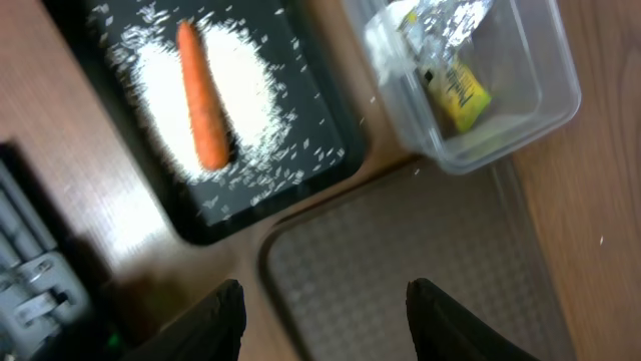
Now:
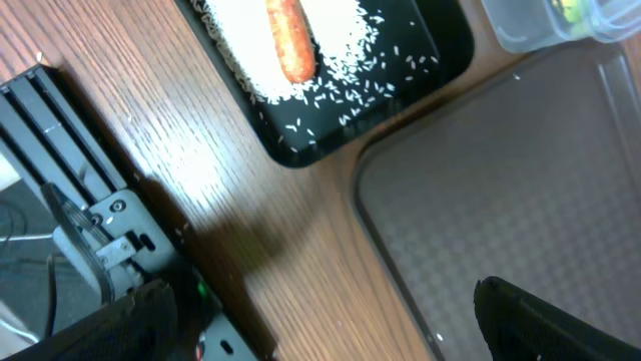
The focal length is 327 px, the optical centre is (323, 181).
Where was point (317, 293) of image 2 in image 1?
hidden
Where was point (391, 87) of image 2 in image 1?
[300, 174]
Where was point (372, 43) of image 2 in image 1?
[285, 136]
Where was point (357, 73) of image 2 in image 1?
[269, 161]
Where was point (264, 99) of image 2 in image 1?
[184, 180]
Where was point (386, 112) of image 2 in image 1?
[295, 195]
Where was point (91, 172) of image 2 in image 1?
[25, 234]
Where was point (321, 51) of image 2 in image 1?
[236, 143]
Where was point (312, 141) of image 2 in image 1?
[226, 218]
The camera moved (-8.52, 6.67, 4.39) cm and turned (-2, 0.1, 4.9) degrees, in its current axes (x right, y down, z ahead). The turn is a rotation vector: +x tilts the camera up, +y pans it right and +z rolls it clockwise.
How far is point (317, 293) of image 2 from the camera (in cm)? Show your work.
In image 1: hidden, so can't triangulate
Estimated depth ≈ 31.1 cm
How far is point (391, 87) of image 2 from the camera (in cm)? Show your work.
In image 1: (300, 174)
Lens distortion: small
Corrected for the turn = (300, 174) rotated by (2, -0.1, -4.9) degrees = (298, 165)
Shift in x = 298 - 391 = -93 px
Pixels from centre = 298 - 323 = -25 px
Depth = (focal length × move right - pixels from centre × move ahead) / shift = (327 × (-8.52) - (-25) × 4.39) / (-93) = (-2786.04 - (-109.75)) / (-93) = -2676.29 / (-93) = 28.8 cm
